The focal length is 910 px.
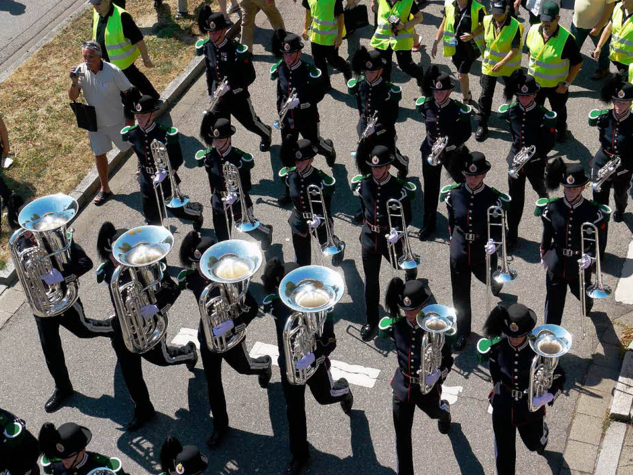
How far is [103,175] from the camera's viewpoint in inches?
463

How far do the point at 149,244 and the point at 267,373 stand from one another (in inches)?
67.4

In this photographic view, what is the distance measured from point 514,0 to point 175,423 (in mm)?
8278

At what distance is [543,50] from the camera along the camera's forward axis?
11150 millimetres

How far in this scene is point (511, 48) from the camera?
37.9 ft

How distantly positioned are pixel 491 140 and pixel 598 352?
393 cm

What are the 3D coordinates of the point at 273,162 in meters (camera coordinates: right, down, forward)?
(-0.58, -1.00, 12.12)

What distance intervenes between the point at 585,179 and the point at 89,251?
597 cm

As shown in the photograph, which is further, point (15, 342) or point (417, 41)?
point (417, 41)

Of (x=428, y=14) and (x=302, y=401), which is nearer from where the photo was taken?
(x=302, y=401)

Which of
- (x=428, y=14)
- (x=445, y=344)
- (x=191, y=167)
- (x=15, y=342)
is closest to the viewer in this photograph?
(x=445, y=344)

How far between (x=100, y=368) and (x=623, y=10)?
7.80 metres

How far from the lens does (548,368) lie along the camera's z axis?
287 inches

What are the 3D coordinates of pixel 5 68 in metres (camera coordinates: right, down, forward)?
(-5.09, -2.75, 14.91)

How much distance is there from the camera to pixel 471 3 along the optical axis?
11.9 meters

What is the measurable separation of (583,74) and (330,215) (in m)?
5.59

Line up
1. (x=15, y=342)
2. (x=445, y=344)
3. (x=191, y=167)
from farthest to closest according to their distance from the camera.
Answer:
(x=191, y=167) → (x=15, y=342) → (x=445, y=344)

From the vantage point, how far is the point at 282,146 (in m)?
9.69

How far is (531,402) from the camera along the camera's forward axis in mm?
7301

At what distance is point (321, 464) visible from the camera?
8281 mm

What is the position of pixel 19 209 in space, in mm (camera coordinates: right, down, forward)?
(-2882, -276, 8838)

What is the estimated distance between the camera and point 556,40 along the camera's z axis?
36.3 feet
